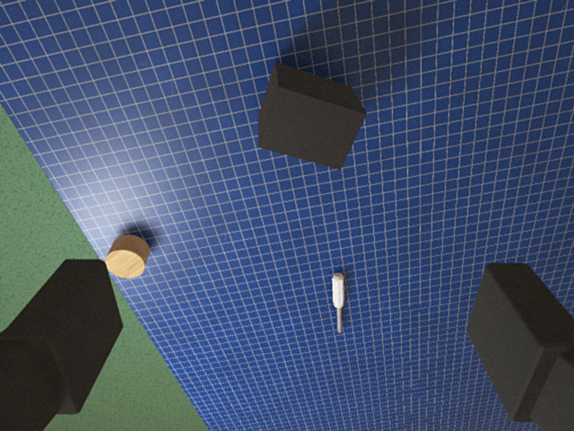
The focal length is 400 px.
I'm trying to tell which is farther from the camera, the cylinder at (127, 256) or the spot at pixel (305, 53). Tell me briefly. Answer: The cylinder at (127, 256).
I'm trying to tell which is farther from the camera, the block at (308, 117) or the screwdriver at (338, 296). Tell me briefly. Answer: The screwdriver.
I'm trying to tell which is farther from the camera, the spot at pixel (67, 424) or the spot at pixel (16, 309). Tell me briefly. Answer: The spot at pixel (67, 424).
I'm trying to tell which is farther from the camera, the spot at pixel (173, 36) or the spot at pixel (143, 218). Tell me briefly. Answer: The spot at pixel (143, 218).
